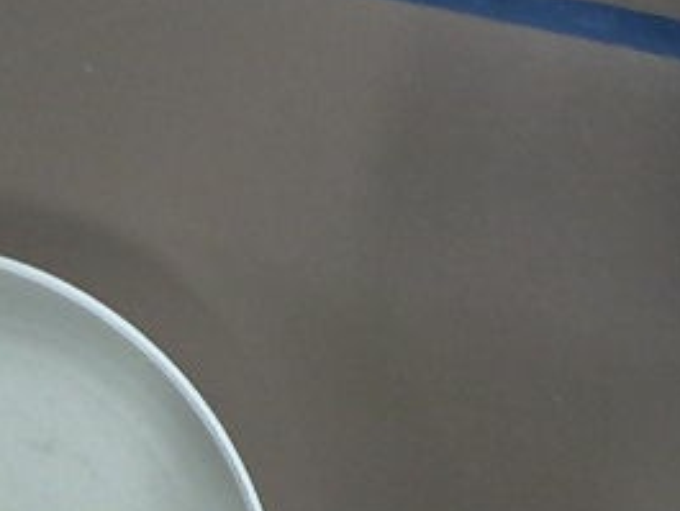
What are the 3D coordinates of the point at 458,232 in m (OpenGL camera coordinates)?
(0.031, 0.006, -0.311)

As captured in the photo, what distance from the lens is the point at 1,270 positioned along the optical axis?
1.061 feet

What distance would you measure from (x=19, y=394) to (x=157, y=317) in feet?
0.14

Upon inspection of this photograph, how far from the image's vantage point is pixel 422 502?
0.31 metres

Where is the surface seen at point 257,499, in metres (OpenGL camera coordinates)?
(-0.022, -0.066, -0.324)

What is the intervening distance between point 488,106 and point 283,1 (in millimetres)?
63

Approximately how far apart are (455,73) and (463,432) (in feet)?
0.31

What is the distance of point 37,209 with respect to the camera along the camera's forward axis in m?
0.34

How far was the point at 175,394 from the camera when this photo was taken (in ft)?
1.04

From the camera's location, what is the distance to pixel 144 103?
1.093 feet

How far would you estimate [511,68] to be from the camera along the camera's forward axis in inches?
12.14

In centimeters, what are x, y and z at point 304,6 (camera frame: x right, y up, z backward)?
(-0.9, 6.7, -32.2)

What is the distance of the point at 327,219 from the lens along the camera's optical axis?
320 millimetres

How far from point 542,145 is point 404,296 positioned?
5.4 cm

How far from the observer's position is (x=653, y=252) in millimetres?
299

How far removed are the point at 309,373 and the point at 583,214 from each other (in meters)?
0.09

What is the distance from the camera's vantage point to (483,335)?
1.015 feet

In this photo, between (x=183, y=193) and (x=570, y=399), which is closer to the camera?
(x=570, y=399)

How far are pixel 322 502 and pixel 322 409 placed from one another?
0.97 inches
